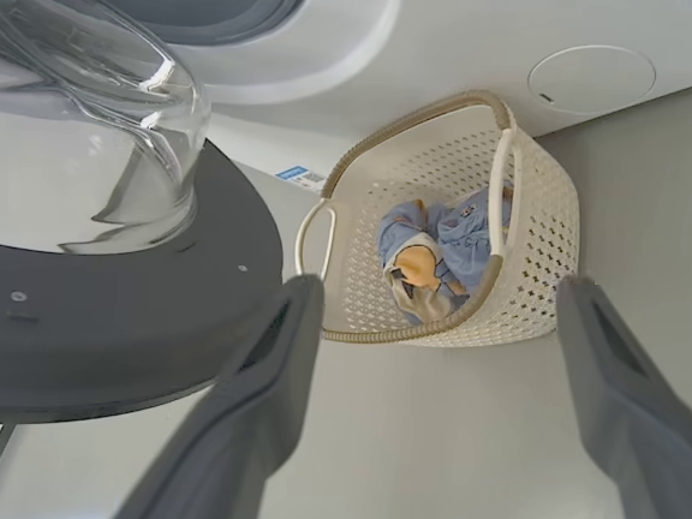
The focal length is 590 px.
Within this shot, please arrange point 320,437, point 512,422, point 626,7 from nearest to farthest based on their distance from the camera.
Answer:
point 626,7 < point 512,422 < point 320,437

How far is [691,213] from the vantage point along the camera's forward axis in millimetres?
445

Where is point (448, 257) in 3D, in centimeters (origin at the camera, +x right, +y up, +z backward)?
(8.7, 0.2, -50.0)

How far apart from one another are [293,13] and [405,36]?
3.97 inches

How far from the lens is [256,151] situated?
0.755 m

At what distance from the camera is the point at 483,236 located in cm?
48.6

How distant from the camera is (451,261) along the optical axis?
500 mm

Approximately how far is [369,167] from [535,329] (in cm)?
26.9

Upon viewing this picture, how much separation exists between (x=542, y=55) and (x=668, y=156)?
5.71 inches

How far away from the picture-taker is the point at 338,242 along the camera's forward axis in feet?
2.189

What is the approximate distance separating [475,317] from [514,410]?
135 millimetres

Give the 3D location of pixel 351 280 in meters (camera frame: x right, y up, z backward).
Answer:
(0.008, -0.022, -0.664)

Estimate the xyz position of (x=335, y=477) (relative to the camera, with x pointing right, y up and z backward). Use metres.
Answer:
(-0.008, -0.241, -0.703)

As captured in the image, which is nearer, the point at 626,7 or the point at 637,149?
the point at 626,7

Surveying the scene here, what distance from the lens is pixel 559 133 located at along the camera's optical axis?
57.7cm

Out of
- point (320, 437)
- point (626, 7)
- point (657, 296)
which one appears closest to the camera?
point (626, 7)

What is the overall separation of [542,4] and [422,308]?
29.3cm

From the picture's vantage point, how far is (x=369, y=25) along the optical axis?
476 mm

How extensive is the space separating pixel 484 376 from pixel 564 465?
11.5 cm

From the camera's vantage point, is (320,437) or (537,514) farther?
(320,437)

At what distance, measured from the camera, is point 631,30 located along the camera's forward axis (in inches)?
15.33

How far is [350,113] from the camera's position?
60.7cm
